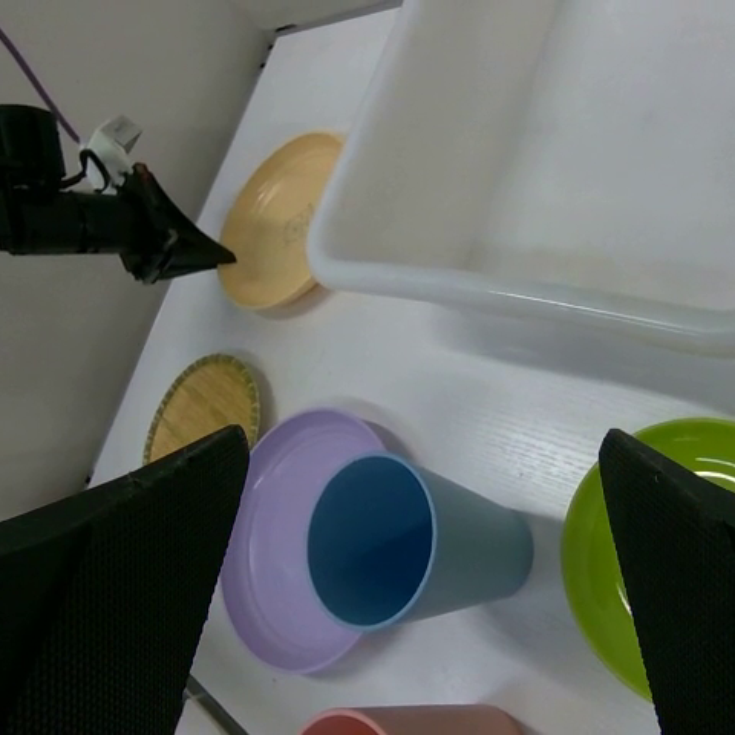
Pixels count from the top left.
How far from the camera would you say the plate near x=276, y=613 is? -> about 48.5 cm
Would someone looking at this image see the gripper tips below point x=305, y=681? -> no
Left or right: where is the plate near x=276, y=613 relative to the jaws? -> left
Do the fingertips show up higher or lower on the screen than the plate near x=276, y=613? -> higher
